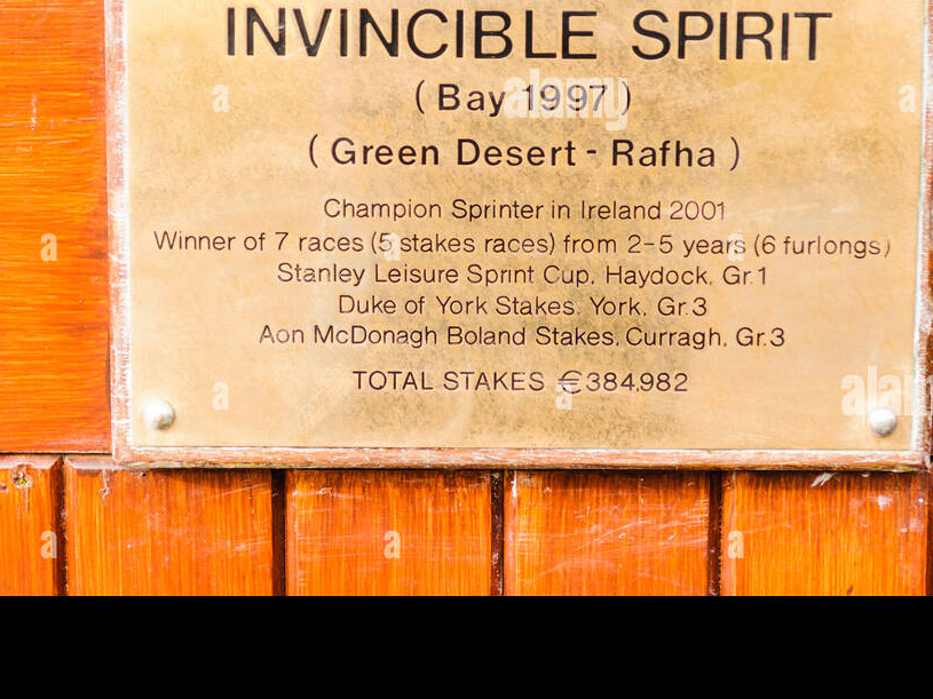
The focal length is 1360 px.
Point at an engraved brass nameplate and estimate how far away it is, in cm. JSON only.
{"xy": [522, 183], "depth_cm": 53.1}
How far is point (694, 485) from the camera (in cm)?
55.5
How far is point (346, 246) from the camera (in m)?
0.533
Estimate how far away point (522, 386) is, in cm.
53.7
